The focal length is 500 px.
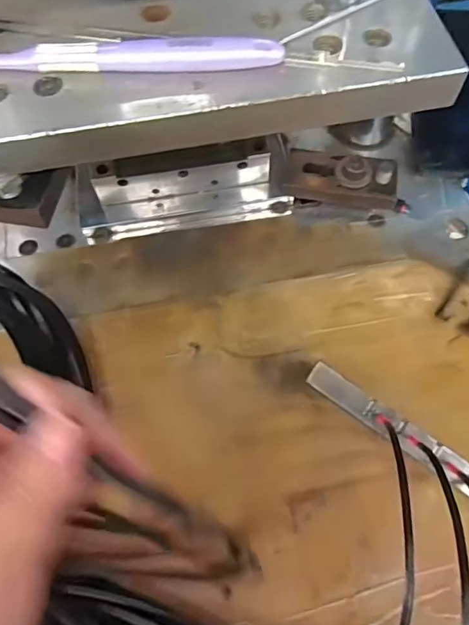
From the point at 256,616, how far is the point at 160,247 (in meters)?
0.26

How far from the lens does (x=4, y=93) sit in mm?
223

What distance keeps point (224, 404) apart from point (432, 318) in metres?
0.17

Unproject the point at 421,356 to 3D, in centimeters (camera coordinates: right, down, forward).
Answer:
(13.4, 2.9, 36.3)

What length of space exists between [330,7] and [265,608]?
0.33 meters

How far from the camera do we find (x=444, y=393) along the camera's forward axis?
0.36m

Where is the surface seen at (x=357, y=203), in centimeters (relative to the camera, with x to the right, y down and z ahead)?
(10.3, -9.2, 40.9)

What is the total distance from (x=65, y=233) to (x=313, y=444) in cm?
25.3

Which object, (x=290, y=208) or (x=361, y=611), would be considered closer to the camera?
(x=361, y=611)

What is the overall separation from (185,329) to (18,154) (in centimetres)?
18.2

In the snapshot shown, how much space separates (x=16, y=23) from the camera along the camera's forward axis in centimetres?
24.1

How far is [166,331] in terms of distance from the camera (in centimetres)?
36.8

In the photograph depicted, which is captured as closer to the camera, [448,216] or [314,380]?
[314,380]

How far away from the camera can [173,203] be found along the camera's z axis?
1.346ft

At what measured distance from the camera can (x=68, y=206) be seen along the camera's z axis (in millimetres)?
414

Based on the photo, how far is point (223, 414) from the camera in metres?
0.35

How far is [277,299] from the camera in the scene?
0.38 meters

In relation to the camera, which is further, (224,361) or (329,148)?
(329,148)

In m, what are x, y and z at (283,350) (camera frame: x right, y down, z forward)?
(0.036, 0.026, 0.369)

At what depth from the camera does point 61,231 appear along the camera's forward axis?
1.346 ft

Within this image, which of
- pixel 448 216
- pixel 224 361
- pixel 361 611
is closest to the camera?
pixel 361 611

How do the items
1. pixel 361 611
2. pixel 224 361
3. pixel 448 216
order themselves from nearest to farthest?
pixel 361 611 → pixel 224 361 → pixel 448 216

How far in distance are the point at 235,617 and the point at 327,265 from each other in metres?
0.24
